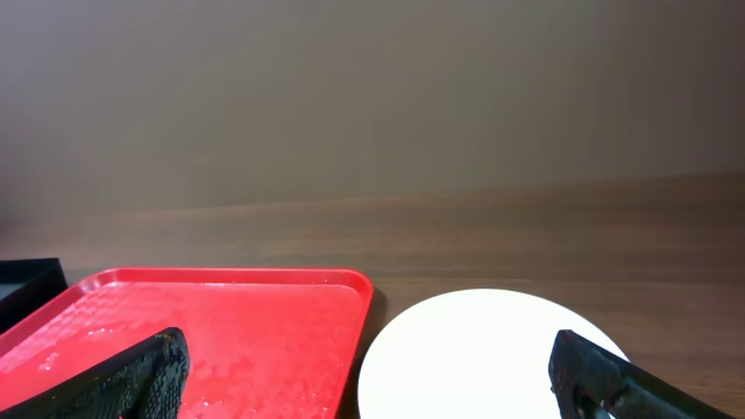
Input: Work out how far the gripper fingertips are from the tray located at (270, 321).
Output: 12.4 in
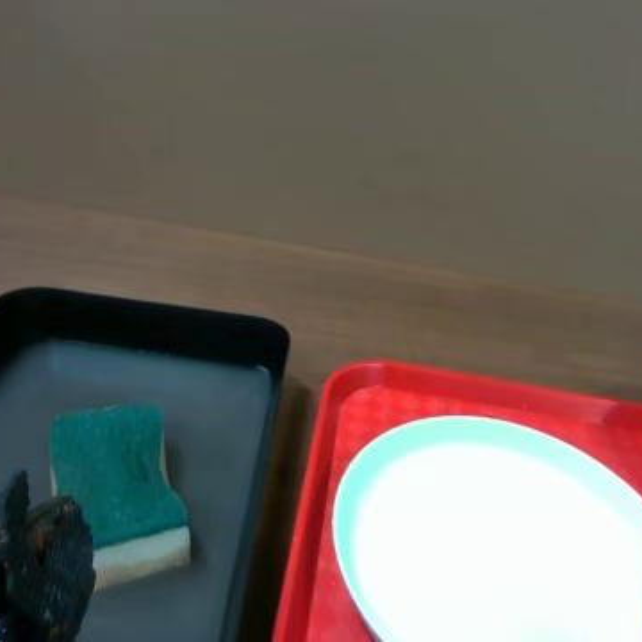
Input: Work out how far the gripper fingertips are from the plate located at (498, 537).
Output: 9.5 in
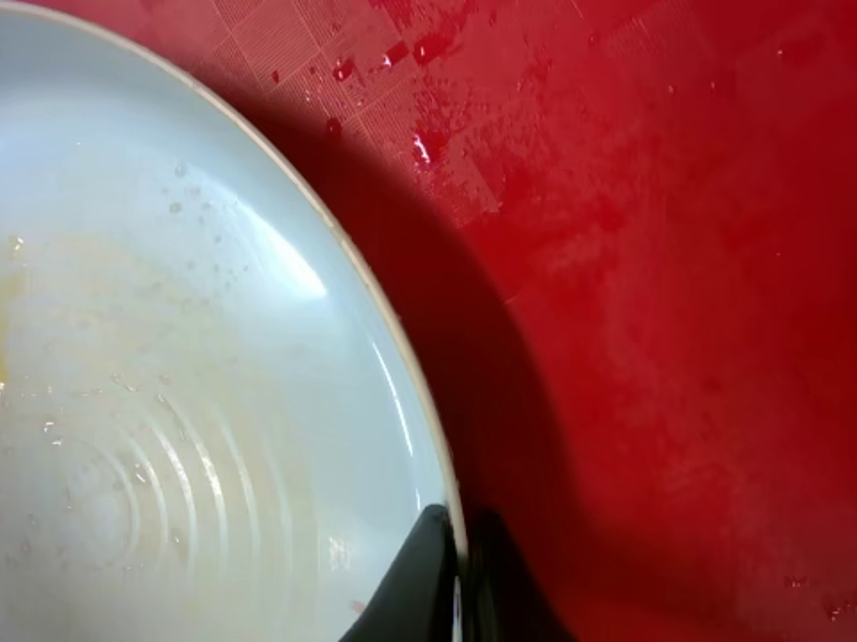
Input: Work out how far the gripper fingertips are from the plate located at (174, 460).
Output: 2.4 in
